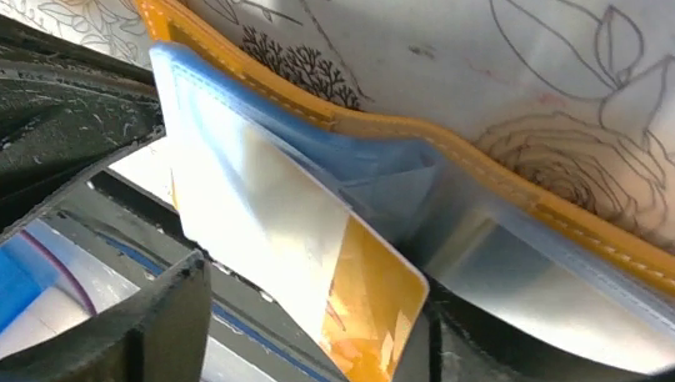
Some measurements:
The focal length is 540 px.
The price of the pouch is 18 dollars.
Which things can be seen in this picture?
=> A shiny card, a clear plastic pocket with orange edging, a surface printed with flower line drawings, and dark gripper parts are in view.
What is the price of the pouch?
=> The pouch is priced at 18 dollars.
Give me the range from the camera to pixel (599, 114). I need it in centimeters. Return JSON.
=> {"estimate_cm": 9.2}
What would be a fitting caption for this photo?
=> A glossy card beside a clear pocket with stitched orange trim.
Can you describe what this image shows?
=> A close-up from a gripper shows a glossy white-and-orange card at a clear, orange-trimmed pocket, with floral line art behind it.
